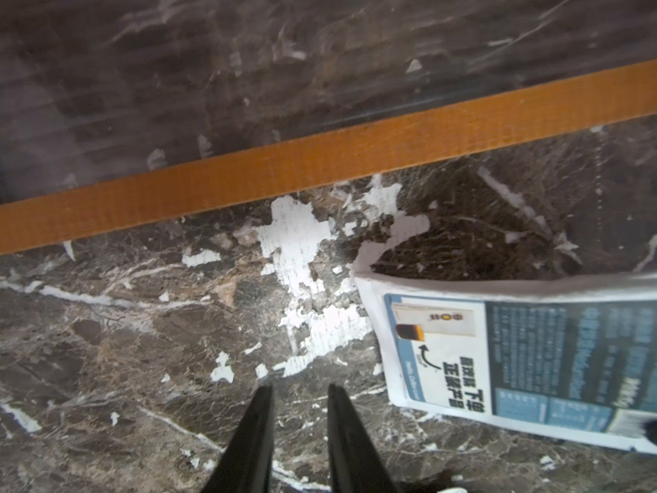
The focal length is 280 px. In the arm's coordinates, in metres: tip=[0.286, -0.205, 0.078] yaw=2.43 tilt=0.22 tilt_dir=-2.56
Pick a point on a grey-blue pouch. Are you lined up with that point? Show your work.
Grey-blue pouch: at (534, 358)
Spot straight below the gripper: (293, 308)
Error right in the picture ≈ 0.106 m
Error up in the picture ≈ -0.005 m
Picture right, in the arm's axes = (cos(yaw), sin(yaw)) = (cos(2.43), sin(2.43)) = (-0.757, 0.653)
Picture up, in the arm's axes = (-sin(yaw), cos(yaw)) = (-0.653, -0.757)
Move = error right * picture right + error up * picture up = 0.106 * (-0.757, 0.653) + (-0.005) * (-0.653, -0.757) = (-0.077, 0.073) m
New position = tip + move = (0.286, -0.205) + (-0.077, 0.073) = (0.209, -0.132) m
Length of the move = sqrt((-0.077)^2 + 0.073^2) = 0.106 m
Lined up (within 0.02 m)? 0.106 >= 0.02, so no
